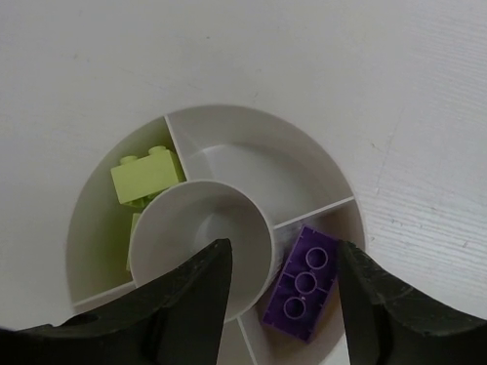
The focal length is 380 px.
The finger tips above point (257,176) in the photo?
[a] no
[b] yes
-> a
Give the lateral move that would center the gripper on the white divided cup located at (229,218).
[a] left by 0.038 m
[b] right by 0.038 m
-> a
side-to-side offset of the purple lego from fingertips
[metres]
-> right by 0.013 m
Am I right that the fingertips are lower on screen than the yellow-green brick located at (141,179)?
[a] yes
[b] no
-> a
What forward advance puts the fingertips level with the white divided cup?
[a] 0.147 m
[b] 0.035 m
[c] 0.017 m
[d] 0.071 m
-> d
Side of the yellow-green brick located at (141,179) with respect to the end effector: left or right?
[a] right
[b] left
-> b
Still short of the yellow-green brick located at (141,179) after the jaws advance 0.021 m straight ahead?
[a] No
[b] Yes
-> b
